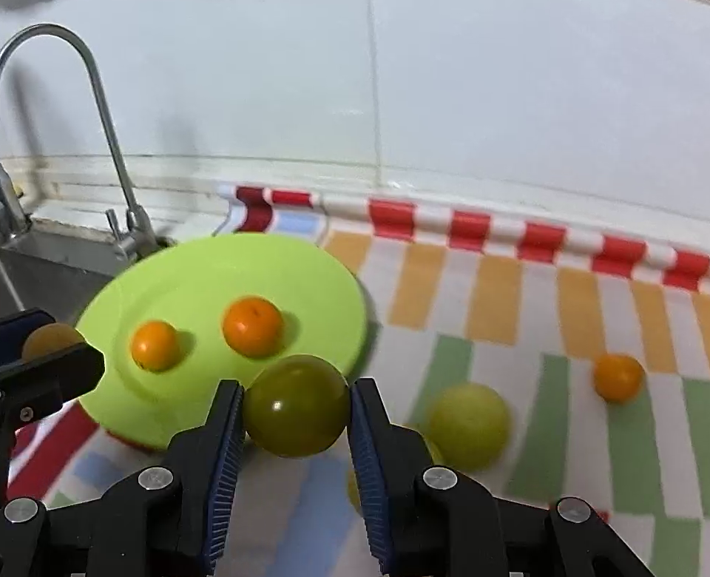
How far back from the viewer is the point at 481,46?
0.307 m

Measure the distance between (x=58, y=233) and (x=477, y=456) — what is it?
0.547 meters

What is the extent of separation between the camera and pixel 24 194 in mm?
569

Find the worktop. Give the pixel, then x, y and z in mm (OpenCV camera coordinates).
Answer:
[512, 323], at (117, 27, 326)

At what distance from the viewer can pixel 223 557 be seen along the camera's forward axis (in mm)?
196

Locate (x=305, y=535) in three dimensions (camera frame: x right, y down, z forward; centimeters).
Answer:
(-2.2, 12.7, 20.9)

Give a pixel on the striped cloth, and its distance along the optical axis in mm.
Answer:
(660, 353), 290 mm

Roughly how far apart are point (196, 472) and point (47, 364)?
79 mm

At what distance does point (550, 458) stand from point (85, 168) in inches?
23.56

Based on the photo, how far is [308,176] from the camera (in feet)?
1.406

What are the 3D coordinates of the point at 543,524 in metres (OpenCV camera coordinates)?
(0.038, 0.045, 0.075)

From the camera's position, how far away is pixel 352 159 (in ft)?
1.331

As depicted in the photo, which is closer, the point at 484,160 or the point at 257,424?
the point at 257,424

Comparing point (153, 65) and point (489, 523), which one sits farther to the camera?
point (153, 65)

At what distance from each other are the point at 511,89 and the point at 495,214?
0.105 meters

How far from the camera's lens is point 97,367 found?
0.143 meters

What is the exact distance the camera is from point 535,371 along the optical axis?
0.289 m

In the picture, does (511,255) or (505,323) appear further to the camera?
(511,255)

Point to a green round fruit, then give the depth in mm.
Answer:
[297, 406], 108 mm

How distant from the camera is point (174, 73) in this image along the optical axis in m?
0.396
